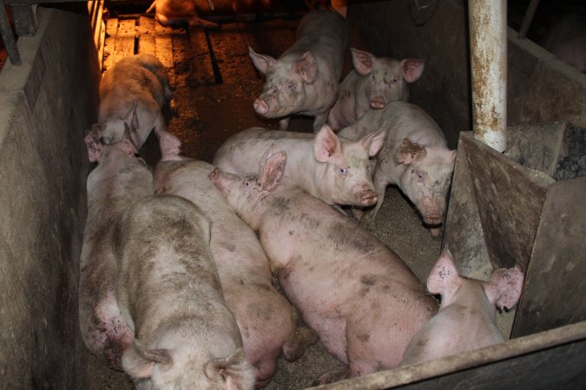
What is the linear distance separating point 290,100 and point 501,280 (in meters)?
2.86

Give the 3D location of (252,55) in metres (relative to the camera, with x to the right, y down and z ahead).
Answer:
(-0.39, -1.34, 5.16)

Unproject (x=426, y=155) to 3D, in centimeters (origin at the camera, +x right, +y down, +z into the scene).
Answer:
(101, -30, 406)

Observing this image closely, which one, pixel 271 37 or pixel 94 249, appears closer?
pixel 94 249

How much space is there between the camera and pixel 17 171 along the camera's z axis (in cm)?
271

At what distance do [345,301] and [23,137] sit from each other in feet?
6.78

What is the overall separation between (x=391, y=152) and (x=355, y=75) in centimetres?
174

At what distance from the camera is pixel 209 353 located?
88.9 inches

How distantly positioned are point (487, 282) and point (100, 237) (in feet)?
7.89

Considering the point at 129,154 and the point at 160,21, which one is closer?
the point at 129,154

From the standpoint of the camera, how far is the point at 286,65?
206 inches

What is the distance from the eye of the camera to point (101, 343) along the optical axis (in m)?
3.11

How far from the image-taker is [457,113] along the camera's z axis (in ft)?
16.9

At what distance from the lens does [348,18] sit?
783 centimetres

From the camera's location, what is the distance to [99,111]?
5.41 m

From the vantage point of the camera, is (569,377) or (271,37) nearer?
(569,377)

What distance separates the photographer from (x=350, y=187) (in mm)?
4078

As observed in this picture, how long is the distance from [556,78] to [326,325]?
2383 millimetres

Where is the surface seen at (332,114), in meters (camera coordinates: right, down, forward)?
(0.45, -0.91, 6.12)

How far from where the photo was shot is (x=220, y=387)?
2.12 meters

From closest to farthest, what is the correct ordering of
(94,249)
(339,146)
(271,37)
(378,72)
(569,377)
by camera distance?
(569,377)
(94,249)
(339,146)
(378,72)
(271,37)

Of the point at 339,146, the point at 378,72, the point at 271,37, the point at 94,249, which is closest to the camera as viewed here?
the point at 94,249

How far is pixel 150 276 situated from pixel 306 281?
44.6 inches
